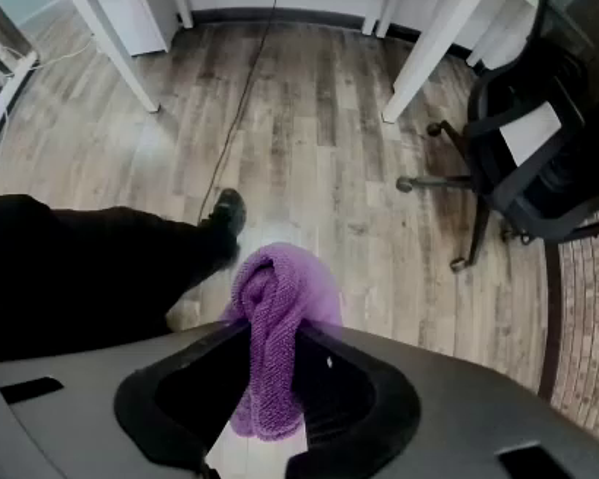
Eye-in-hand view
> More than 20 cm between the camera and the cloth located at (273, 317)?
no
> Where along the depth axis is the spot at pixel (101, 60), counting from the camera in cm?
74.6
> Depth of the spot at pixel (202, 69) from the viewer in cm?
78.7
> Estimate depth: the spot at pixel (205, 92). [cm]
77.0
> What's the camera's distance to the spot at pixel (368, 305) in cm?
70.8
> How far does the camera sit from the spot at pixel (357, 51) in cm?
87.6
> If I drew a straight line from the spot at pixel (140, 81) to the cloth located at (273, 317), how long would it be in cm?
98.1
